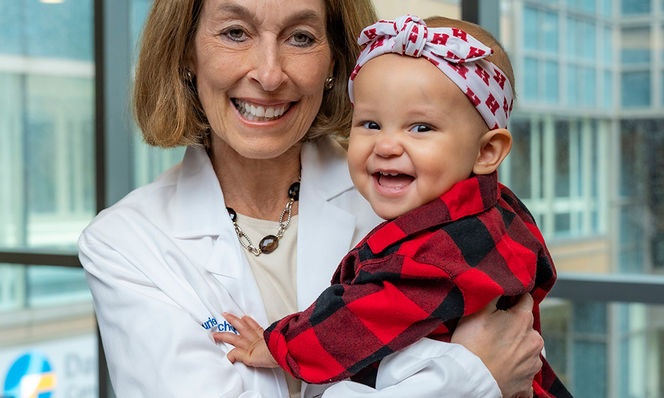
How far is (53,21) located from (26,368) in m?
1.95

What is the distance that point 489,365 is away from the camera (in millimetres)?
1233

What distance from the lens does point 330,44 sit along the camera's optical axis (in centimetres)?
161

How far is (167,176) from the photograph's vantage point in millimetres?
1655

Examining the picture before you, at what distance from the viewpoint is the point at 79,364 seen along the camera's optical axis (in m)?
4.64

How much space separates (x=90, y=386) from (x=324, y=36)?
361 centimetres

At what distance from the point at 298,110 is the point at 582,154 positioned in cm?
183

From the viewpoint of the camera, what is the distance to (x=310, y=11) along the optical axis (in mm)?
1499

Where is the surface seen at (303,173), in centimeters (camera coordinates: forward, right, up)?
(166, -5, 5)

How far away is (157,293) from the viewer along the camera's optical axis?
54.6 inches

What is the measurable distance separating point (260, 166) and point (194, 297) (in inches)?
13.8

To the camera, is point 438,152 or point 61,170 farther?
point 61,170

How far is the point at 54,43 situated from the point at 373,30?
357 centimetres

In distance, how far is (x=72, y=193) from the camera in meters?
4.51

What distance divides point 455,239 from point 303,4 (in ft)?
1.70

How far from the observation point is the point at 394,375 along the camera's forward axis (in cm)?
123

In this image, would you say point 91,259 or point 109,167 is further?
point 109,167

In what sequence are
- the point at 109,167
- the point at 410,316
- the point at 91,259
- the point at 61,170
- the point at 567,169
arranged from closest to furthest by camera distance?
1. the point at 410,316
2. the point at 91,259
3. the point at 567,169
4. the point at 109,167
5. the point at 61,170

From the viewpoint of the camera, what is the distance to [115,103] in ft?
12.7

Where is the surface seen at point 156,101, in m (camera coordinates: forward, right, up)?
(1.62, -0.34, 0.19)

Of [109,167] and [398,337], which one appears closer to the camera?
[398,337]

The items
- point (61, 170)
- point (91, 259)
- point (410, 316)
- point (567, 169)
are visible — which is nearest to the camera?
point (410, 316)

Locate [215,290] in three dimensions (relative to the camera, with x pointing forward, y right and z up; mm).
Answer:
(1473, -203, -159)
